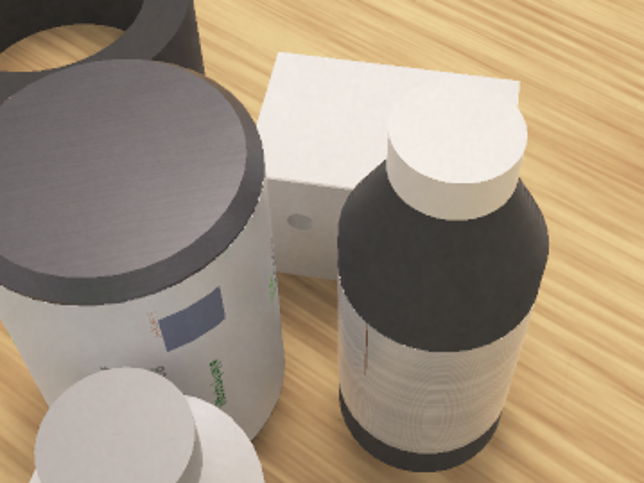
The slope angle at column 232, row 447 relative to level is 59°.
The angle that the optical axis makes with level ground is 55°.
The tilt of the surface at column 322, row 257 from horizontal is 90°.
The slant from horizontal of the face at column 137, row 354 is 90°.
